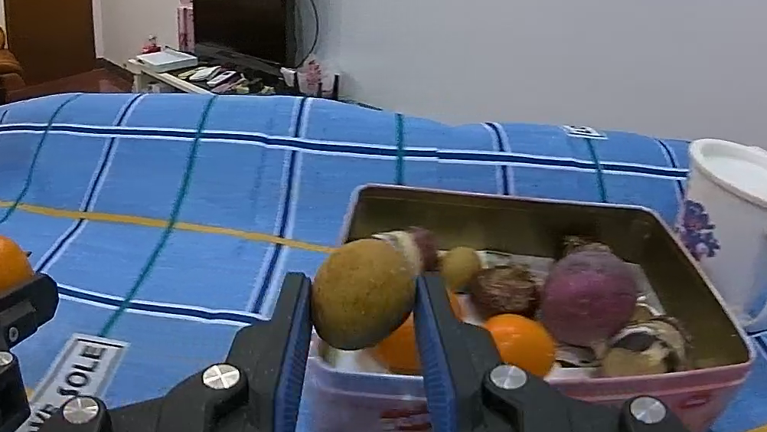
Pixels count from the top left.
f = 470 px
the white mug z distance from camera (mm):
199
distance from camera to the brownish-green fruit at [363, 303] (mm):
108
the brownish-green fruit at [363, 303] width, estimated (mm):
25
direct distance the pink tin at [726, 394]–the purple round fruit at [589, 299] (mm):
87
